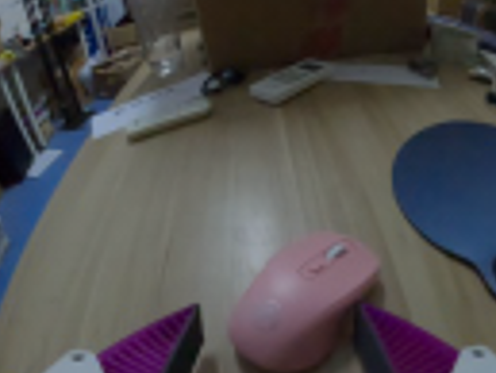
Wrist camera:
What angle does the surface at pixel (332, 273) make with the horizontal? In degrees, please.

13

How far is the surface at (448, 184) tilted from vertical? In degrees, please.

89

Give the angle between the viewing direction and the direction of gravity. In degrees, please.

51

